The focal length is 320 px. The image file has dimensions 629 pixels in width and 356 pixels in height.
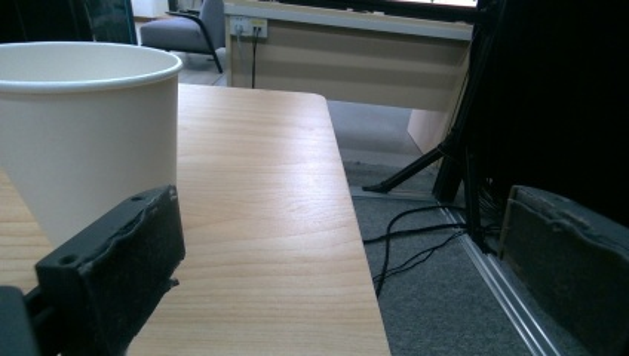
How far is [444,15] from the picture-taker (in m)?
1.204

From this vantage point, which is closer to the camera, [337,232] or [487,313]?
[337,232]

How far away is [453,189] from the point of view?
4.985 feet

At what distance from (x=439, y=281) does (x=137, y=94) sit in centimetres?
115.3

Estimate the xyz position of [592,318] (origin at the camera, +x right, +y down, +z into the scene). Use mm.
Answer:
(55, 28, 63)

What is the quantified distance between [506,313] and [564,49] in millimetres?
834

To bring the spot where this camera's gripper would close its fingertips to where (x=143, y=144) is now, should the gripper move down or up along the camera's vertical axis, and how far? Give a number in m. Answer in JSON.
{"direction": "up", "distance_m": 0.022}

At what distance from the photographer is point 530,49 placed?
111.7cm

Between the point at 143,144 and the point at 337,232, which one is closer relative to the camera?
the point at 143,144

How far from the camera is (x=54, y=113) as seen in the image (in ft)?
0.385

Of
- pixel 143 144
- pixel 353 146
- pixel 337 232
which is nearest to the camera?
pixel 143 144

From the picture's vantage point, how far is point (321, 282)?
18.7 cm

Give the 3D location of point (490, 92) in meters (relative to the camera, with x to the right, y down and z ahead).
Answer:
(0.684, -0.329, 1.241)

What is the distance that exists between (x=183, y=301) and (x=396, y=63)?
5.345 ft

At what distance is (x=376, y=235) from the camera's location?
1291 mm

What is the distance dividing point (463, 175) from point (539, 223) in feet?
4.688

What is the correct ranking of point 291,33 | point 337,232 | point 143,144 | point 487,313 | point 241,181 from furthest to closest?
1. point 291,33
2. point 487,313
3. point 241,181
4. point 337,232
5. point 143,144

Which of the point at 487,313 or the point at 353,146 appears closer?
the point at 487,313

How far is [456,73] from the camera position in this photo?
1.617m

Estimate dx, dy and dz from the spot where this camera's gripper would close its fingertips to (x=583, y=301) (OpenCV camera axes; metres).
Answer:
(0.046, 0.019, -0.047)

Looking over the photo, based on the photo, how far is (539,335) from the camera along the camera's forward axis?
3.085 feet

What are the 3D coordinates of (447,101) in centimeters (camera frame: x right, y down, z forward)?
(70.5, -40.1, 169.4)

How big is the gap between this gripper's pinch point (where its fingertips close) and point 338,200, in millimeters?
153

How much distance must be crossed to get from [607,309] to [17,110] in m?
0.177

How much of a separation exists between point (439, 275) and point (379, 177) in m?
0.694

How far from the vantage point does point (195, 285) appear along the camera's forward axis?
17.7cm

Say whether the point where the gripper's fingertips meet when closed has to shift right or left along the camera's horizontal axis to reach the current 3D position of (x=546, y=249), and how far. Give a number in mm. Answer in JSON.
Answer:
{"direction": "right", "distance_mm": 45}
